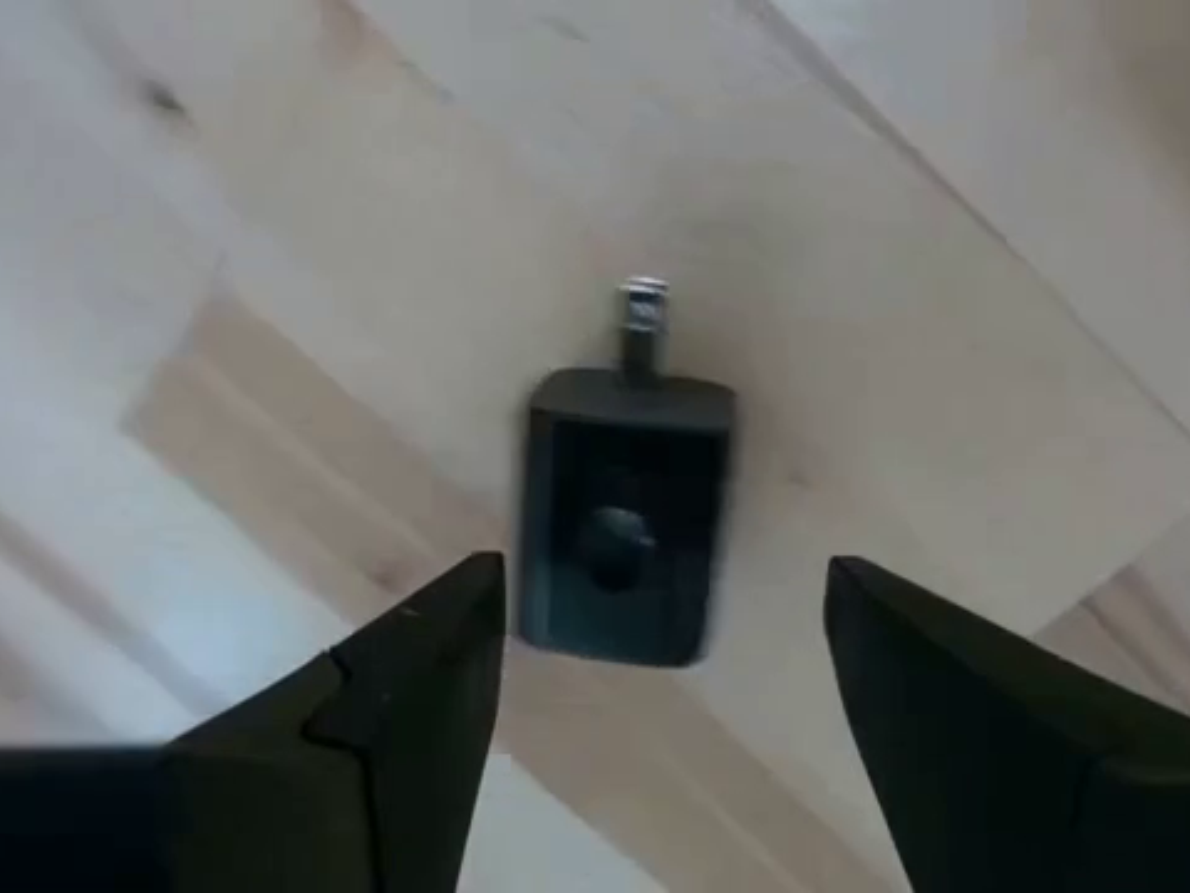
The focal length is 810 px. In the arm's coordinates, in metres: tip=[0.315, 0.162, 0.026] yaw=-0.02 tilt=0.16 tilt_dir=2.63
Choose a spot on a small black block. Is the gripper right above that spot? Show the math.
Small black block: at (630, 517)
Where the gripper would land: (674, 551)
Error right in the image ≈ -0.007 m
Error up in the image ≈ 0.005 m
Image right, in the arm's axes = (cos(yaw), sin(yaw)) = (cos(-0.02), sin(-0.02)) = (1.000, -0.020)
Image up, in the arm's axes = (-sin(yaw), cos(yaw)) = (0.020, 1.000)
Move = error right × image right + error up × image up = -0.007 × (1.000, -0.020) + 0.005 × (0.020, 1.000) = (-0.007, 0.005) m
Target = tip + move = (0.315, 0.162) + (-0.007, 0.005) = (0.308, 0.167) m
Length of the move = √((-0.007)² + 0.005²) = 0.009 m
Lined up (within 0.02 m)? 0.009 < 0.02, so yes
